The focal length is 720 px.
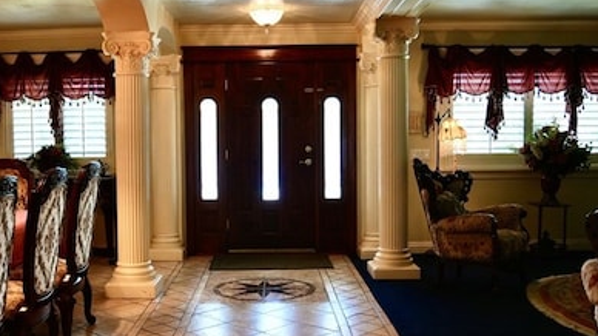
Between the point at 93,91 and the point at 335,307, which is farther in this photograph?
the point at 93,91

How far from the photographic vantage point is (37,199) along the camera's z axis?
3467 millimetres

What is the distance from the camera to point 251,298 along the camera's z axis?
555 centimetres

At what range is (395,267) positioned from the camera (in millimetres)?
6261

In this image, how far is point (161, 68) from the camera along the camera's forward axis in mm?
7167

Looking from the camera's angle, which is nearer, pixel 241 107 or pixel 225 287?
pixel 225 287

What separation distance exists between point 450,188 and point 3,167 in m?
3.89

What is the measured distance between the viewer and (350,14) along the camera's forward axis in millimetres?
6828

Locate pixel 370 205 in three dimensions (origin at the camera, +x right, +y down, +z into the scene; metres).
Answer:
(0.73, 0.39, 7.44)

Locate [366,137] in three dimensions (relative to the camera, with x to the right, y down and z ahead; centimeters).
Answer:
(68, -31, 747)

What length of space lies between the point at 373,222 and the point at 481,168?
1.26 meters

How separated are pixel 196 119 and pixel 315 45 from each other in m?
1.45

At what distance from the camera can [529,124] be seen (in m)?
7.69

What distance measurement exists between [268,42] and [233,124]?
92 centimetres

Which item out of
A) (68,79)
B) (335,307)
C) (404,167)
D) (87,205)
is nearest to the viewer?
(87,205)

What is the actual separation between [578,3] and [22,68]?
5498mm

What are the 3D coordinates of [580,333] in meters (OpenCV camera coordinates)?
(1.72, 1.02, 4.54)

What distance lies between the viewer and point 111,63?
7489 mm

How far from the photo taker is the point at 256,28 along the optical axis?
24.1 feet

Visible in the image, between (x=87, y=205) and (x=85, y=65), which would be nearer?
(x=87, y=205)

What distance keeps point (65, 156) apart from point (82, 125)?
0.52 meters

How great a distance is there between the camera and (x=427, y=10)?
6919mm

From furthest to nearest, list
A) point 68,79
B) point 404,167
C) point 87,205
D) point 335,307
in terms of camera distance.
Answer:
point 68,79 > point 404,167 > point 335,307 > point 87,205
